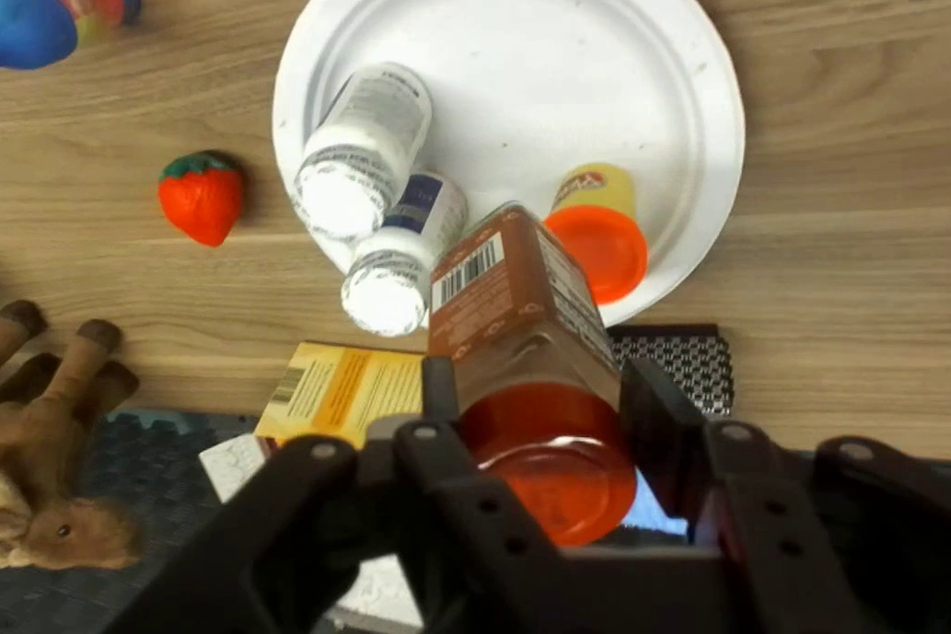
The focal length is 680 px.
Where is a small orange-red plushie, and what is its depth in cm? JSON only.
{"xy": [200, 186], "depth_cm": 35.4}
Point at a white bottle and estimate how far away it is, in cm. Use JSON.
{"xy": [364, 144], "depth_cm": 27.2}
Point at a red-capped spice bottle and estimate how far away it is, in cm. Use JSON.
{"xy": [515, 328], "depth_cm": 17.2}
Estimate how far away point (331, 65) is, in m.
0.31
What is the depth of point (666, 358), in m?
0.35
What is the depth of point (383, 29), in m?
0.30
